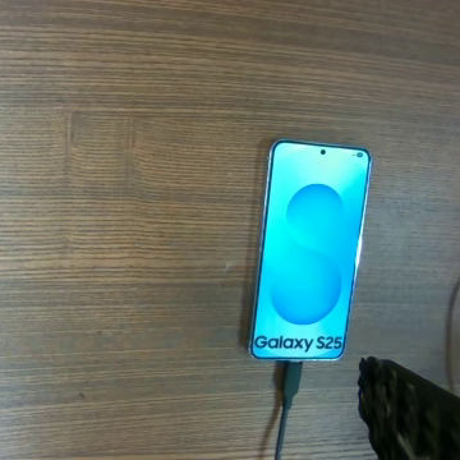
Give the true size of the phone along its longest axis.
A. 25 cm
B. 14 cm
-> B
